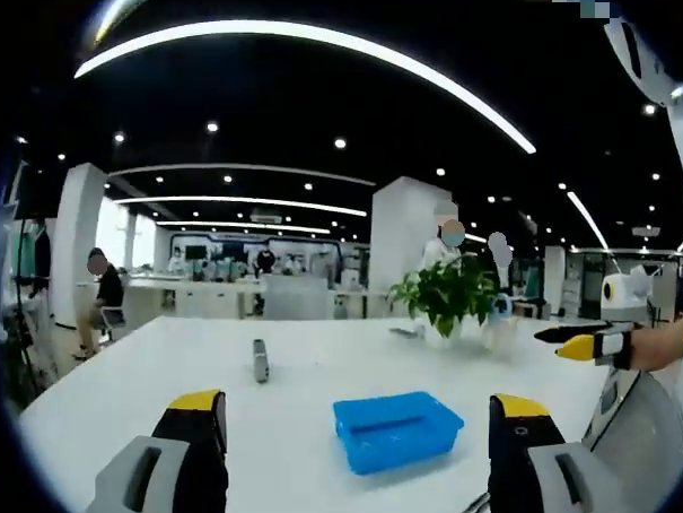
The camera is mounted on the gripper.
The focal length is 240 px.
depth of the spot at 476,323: 115.2 centimeters.
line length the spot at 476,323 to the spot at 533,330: 34.6 centimeters.
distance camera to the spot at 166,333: 67.2 centimeters.
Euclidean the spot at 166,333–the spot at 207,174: 387.0 centimeters.
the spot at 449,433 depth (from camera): 23.4 centimeters.
